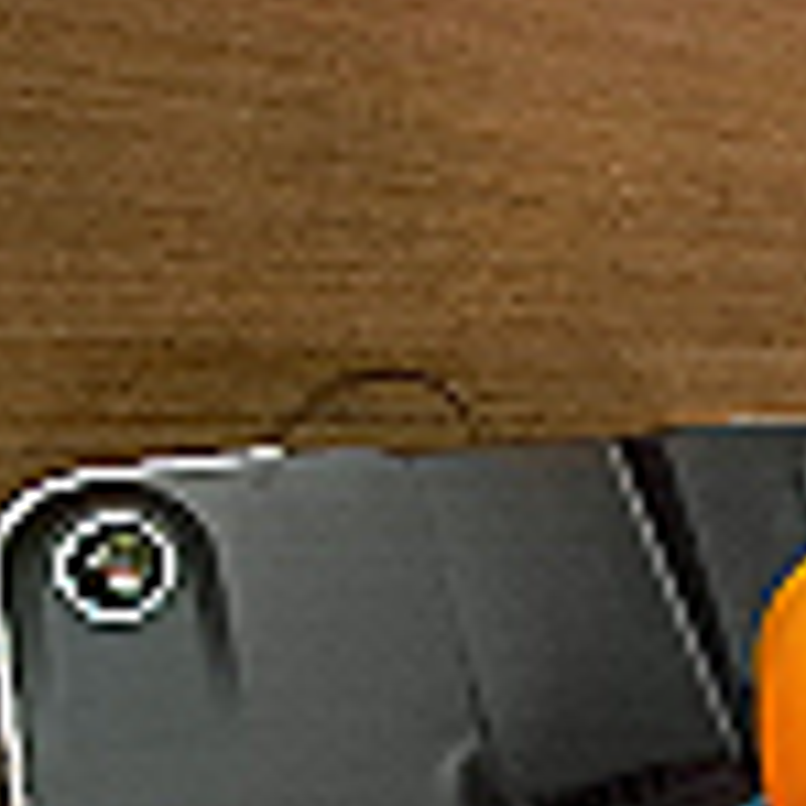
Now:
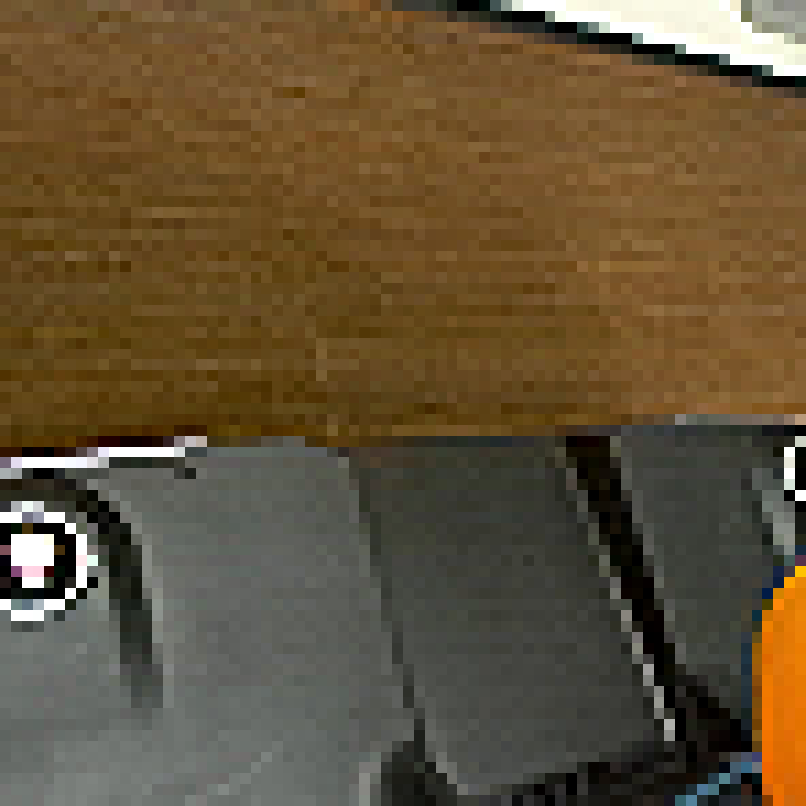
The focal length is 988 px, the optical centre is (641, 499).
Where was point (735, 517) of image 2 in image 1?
[786, 518]
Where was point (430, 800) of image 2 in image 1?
[497, 801]
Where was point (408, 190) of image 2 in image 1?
[458, 196]
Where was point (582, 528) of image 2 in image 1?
[637, 528]
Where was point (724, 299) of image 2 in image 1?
[771, 297]
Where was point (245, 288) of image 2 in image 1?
[302, 296]
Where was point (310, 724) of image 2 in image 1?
[383, 727]
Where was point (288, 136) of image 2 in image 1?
[341, 145]
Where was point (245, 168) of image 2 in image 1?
[299, 178]
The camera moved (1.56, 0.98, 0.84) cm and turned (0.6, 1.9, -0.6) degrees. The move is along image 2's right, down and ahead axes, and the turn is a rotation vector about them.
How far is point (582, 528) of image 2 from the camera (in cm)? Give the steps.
Same point in image 1: (637, 528)
Lens distortion: small
Without the rotation = (637, 528) rotated by (-0.6, -1.9, 0.6) degrees = (604, 538)
Shift in x = 604 − 582 = 22 px
Pixels from centre = 604 − 641 = -37 px
Depth = (focal length × move right − pixels from centre × move ahead) ÷ shift = (988 × 1.56 − (-37) × 0.84) ÷ 22 = (1541.28 − (-31.08)) ÷ 22 = 1572.36 ÷ 22 = 71.5 cm
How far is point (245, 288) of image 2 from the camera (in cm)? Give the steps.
Same point in image 1: (302, 296)
Lens distortion: small
Without the rotation = (302, 296) rotated by (-0.6, -1.9, 0.6) degrees = (268, 301)
Shift in x = 268 − 245 = 23 px
Pixels from centre = 268 − 641 = -373 px
Depth = (focal length × move right − pixels from centre × move ahead) ÷ shift = (988 × 1.56 − (-373) × 0.84) ÷ 23 = (1541.28 − (-313.32)) ÷ 23 = 1854.6 ÷ 23 = 80.6 cm
